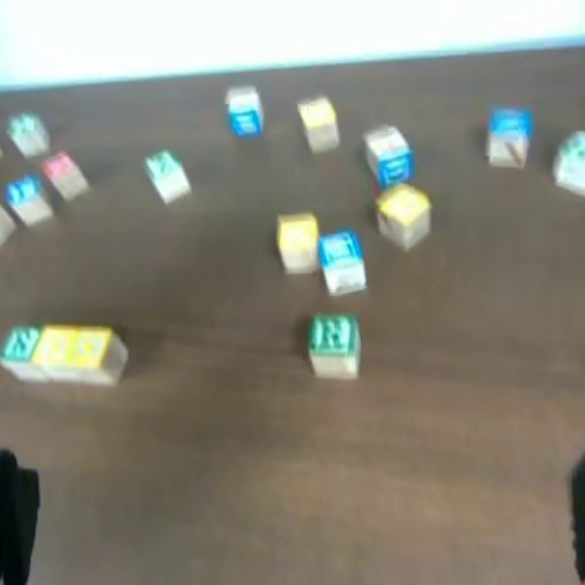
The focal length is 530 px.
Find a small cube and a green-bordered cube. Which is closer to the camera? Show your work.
Small cube: pixel (390, 161), depth ≈ 46.1 cm
Green-bordered cube: pixel (21, 340), depth ≈ 41.2 cm
Comparison: 41.2 < 46.1
Answer: green-bordered cube
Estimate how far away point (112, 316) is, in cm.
44.9
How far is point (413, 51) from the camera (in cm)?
60.0
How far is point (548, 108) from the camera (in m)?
0.501
